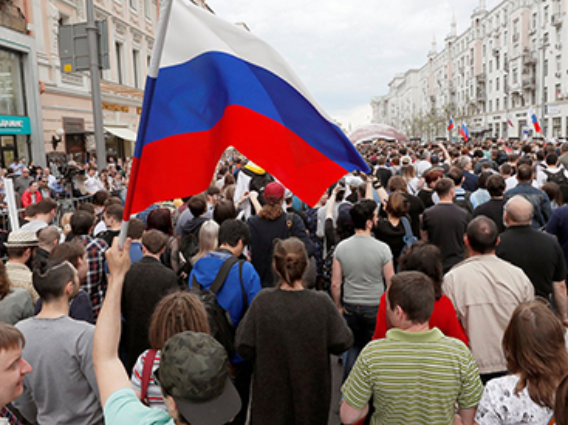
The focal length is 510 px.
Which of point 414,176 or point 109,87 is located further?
point 109,87

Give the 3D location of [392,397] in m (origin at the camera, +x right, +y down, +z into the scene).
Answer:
(0.55, 0.94, 2.53)

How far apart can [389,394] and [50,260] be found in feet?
7.76

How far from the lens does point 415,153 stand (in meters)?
19.1

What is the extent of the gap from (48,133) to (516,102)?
57107 mm

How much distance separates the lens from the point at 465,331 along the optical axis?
340 cm

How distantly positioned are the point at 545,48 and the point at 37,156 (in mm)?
51281

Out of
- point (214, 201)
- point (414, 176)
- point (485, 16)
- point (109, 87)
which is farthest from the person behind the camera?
point (485, 16)

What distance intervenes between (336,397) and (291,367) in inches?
74.3

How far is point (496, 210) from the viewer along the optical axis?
19.6 ft

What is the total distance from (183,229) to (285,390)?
123 inches

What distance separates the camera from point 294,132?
3.09 m

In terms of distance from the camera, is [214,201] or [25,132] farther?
[25,132]

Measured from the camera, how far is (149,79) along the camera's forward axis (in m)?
2.38

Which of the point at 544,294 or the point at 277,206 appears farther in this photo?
the point at 277,206

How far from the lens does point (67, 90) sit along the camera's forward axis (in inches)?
864

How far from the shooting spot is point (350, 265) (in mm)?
4491

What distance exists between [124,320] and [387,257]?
7.48 ft

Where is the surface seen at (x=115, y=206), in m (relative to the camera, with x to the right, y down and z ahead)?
(-1.74, -0.06, 5.32)

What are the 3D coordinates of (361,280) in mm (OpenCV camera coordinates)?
(687, 604, 4470)

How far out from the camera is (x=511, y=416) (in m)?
2.21

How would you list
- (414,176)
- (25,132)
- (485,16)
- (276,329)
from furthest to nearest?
(485,16)
(25,132)
(414,176)
(276,329)

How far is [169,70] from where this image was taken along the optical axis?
281 cm
